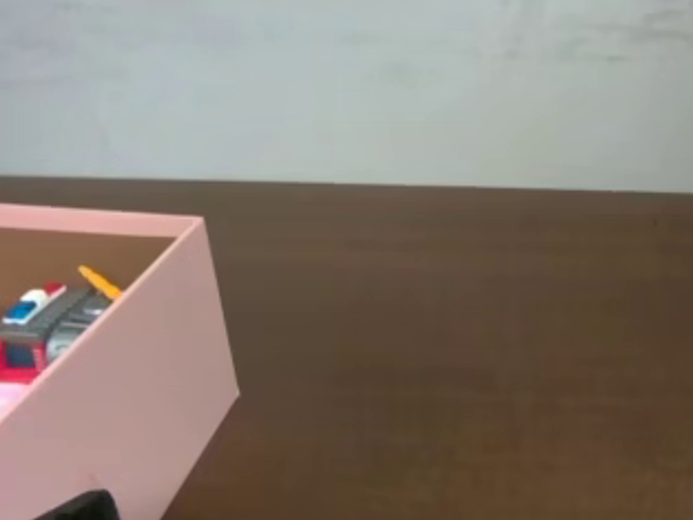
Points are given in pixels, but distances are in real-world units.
Let me check the distance from the spot at (x=545, y=372) to the spot at (x=581, y=142). Answer: 26.4 cm
The spot at (x=5, y=463) and the spot at (x=570, y=14): which of them is farther from the lens? Answer: The spot at (x=570, y=14)
The spot at (x=348, y=109) from the spot at (x=5, y=463), distance? Answer: 43.1 cm
what is distance of the spot at (x=40, y=496) to the camera Answer: 24.6 cm
Would you say the spot at (x=545, y=372) sits under 20 cm away from the camera? Answer: No
I need the actual distance from the spot at (x=570, y=14) to the spot at (x=399, y=242), not the on-screen one. Answer: 21.9 cm
Checking: how far is the spot at (x=348, y=109) from my camera right now? Answer: 60.6 cm
How far away does the spot at (x=581, y=142) sit from the point where this was shot? Answer: 57.6 cm
